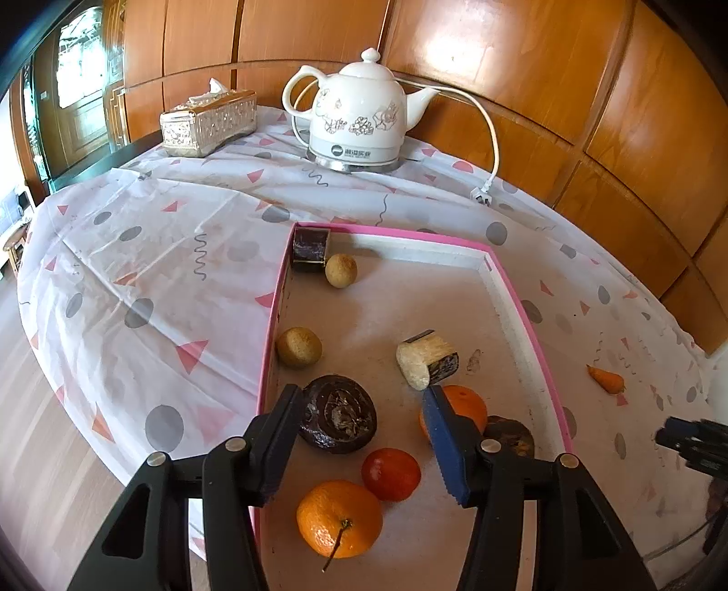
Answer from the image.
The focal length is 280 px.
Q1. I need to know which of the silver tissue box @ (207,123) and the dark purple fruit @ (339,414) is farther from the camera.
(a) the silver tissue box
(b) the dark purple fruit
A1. (a) the silver tissue box

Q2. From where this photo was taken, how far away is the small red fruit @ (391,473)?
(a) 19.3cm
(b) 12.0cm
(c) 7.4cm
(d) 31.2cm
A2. (b) 12.0cm

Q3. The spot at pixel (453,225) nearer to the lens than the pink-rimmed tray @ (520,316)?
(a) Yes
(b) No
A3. (b) No

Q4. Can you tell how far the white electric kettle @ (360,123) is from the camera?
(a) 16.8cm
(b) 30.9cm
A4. (b) 30.9cm

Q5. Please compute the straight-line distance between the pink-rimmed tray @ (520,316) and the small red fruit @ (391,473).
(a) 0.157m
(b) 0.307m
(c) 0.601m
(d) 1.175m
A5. (a) 0.157m

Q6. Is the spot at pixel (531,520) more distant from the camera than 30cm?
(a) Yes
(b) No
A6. (b) No

